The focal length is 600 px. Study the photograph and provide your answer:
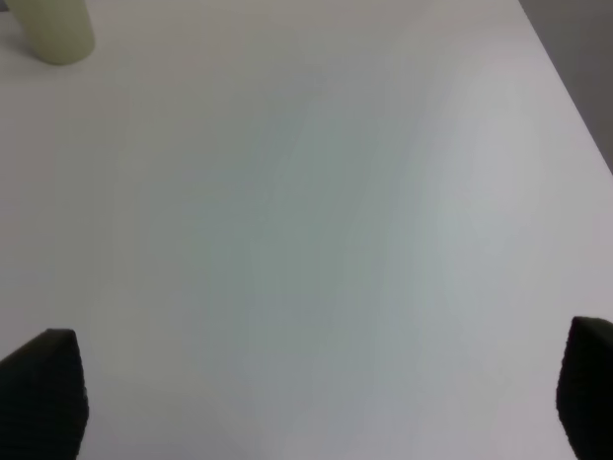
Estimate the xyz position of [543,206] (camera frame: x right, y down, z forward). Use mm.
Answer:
(167, -16, 427)

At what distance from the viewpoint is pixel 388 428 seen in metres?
0.32

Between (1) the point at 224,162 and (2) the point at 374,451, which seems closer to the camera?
(2) the point at 374,451

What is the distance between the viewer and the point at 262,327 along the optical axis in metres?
0.36

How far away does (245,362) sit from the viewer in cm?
34.4

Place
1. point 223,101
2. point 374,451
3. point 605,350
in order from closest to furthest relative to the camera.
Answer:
1. point 605,350
2. point 374,451
3. point 223,101

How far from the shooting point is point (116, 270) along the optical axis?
0.38 metres

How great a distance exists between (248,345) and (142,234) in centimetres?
11.0

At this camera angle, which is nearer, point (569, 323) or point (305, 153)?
point (569, 323)

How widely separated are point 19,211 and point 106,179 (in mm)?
60

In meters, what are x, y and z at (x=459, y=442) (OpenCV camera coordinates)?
(0.081, 0.113, 0.320)

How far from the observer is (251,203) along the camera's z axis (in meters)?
0.42

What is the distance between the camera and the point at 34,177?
427 millimetres

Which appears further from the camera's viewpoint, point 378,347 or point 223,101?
point 223,101

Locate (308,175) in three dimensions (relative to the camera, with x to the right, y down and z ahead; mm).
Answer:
(1, -40, 439)

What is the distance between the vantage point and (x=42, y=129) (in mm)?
458

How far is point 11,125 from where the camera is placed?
0.46 metres

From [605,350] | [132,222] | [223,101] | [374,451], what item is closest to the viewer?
[605,350]

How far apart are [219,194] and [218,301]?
0.09m

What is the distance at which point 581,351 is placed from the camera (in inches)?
4.48

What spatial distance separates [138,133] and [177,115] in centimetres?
3.4

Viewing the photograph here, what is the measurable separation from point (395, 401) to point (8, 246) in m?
0.26

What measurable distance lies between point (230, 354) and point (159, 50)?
0.987ft
